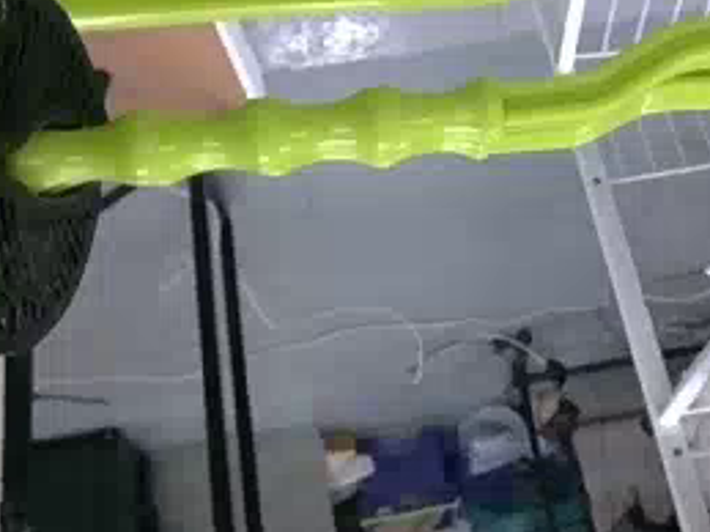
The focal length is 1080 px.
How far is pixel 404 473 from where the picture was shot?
13.464 ft

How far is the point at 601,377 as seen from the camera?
12.114ft

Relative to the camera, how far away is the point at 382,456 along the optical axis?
13.551 ft

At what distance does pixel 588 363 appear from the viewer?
3.692 metres

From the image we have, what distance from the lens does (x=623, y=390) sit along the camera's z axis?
12.077ft
